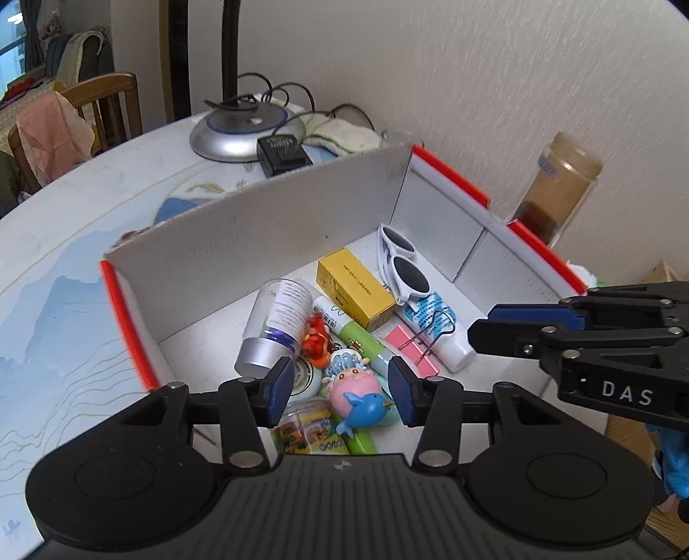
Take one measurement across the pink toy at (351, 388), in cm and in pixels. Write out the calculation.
Physical size ≈ 3.3 cm
Edge pixels: (330, 403), (373, 374)
Size in pixels = √((373 − 330)² + (403 − 374)²) = 52 px
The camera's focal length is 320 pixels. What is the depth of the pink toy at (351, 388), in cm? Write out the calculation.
Depth = focal length × physical size ÷ size in pixels = 320 × 3.3 ÷ 52 = 20.3 cm
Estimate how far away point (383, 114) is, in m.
0.520
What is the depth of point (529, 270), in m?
0.242
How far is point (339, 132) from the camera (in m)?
0.466
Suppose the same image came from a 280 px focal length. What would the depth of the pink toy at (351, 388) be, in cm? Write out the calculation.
Depth = focal length × physical size ÷ size in pixels = 280 × 3.3 ÷ 52 = 17.8 cm
